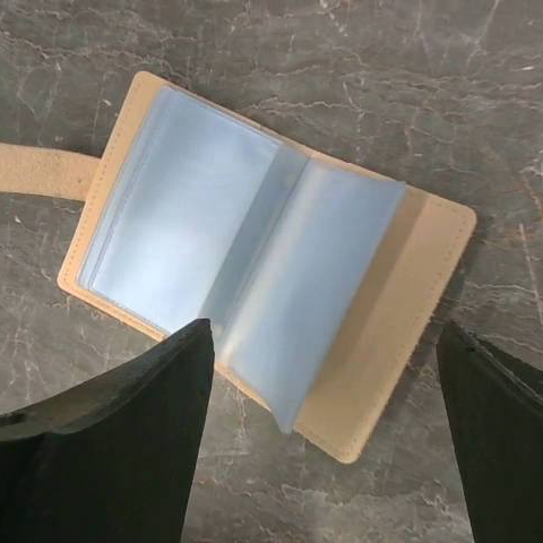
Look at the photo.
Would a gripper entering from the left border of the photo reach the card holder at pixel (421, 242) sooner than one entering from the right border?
No
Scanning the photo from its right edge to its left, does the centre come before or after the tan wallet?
After
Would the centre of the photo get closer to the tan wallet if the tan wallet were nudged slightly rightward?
No
